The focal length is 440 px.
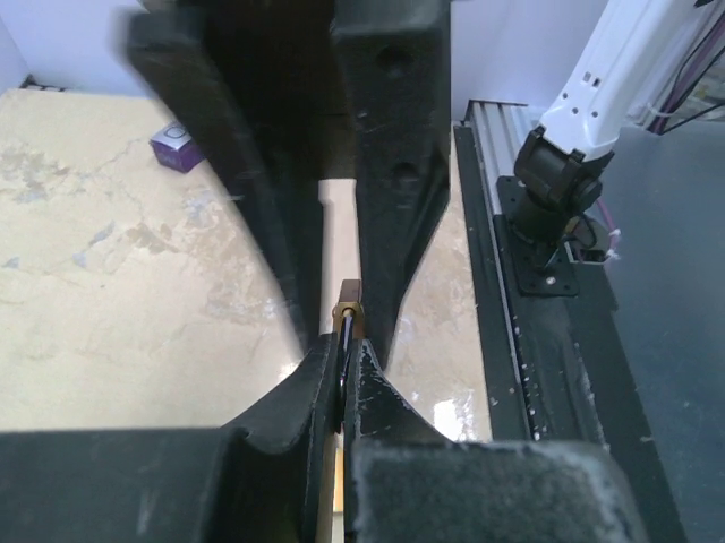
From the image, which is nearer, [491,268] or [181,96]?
[181,96]

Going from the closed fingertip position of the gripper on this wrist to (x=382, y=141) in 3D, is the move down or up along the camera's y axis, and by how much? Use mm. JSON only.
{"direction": "up", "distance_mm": 57}

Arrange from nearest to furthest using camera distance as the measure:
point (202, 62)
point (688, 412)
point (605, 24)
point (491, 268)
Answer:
point (202, 62), point (605, 24), point (688, 412), point (491, 268)

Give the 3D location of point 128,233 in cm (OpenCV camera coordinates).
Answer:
(-28.9, -5.0, 52.6)

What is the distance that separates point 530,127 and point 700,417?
1.558ft

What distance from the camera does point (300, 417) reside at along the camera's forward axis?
0.08m

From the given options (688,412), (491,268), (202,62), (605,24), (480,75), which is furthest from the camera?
(480,75)

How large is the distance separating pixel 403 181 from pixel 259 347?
36.4 centimetres

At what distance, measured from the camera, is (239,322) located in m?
0.46

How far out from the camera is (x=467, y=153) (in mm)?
669

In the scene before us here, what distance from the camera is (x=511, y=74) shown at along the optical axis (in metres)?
0.71

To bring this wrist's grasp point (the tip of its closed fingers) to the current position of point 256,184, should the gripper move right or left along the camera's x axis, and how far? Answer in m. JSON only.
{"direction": "left", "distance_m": 0.023}

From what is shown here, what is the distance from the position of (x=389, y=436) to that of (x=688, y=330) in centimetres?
54.3

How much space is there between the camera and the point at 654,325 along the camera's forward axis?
48.9cm

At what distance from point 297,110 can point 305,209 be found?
0.101 ft

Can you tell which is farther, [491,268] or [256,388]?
[491,268]

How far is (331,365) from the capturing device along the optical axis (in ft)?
0.37

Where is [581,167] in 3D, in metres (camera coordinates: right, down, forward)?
(0.208, -0.105, 0.431)

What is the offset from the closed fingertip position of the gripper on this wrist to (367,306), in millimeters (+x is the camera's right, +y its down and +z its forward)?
(7, -14, -5)

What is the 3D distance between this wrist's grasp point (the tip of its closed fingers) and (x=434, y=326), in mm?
340

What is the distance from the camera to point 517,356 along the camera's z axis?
46.4 centimetres

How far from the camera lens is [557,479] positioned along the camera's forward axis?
32 mm

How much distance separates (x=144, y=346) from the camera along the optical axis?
0.44 meters

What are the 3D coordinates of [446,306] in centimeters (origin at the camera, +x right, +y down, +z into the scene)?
(8.6, 3.5, 49.5)

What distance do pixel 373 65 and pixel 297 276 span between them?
68mm

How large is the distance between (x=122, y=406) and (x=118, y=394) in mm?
14

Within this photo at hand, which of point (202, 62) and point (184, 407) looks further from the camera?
point (184, 407)
